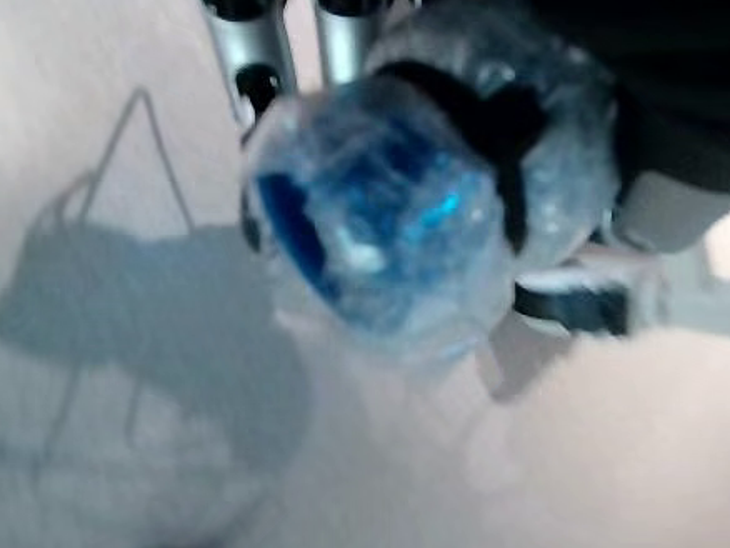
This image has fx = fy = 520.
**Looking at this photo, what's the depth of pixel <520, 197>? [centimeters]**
Estimated at 7.9 cm.

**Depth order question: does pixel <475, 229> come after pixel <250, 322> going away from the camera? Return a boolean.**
False

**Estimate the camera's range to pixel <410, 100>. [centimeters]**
7.5 cm.

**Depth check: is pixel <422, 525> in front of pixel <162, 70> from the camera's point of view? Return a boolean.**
False

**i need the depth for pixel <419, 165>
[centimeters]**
It's 7.0 cm away.

